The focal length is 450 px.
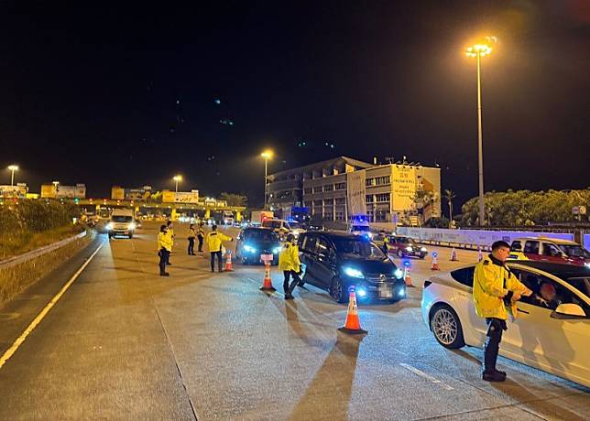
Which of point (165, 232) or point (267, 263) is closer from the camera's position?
point (267, 263)

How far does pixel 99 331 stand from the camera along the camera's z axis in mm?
7676

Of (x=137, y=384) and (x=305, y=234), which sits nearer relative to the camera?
(x=137, y=384)

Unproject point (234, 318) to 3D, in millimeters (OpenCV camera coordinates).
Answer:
(-1188, 2099, 8828)

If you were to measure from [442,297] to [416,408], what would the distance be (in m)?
2.75

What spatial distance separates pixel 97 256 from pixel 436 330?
18.6m

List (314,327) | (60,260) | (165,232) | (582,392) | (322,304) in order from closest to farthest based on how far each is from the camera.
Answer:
(582,392), (314,327), (322,304), (165,232), (60,260)

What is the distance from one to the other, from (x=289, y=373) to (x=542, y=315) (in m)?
3.18

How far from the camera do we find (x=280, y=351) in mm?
6590

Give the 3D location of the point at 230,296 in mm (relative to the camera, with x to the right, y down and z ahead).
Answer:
(-1607, 2131, 11266)

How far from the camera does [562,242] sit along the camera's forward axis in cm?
1584

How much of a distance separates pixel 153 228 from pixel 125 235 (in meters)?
20.9

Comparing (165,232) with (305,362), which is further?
(165,232)

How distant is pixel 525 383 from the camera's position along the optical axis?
5438 millimetres

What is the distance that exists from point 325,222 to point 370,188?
14.0 m

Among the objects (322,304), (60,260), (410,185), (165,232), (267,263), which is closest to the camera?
(322,304)

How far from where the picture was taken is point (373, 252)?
11953 mm

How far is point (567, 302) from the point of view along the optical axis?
5.44 m

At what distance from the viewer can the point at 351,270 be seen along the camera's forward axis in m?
10.6

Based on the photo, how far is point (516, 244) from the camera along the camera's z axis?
1703cm

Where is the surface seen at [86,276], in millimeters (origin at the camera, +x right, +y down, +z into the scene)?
(-6721, 2142, 14602)

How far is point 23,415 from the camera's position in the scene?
4324mm

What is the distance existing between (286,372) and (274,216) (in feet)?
179
